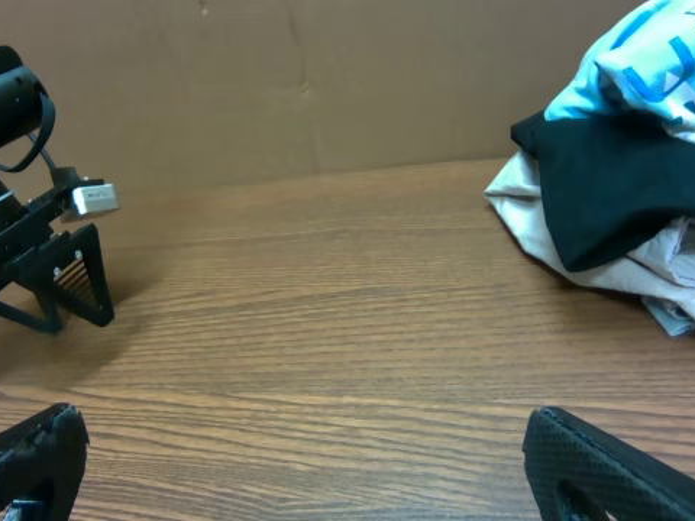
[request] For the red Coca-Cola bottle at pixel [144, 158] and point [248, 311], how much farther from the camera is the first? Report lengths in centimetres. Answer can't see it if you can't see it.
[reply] can't see it
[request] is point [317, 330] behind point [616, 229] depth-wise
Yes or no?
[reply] yes
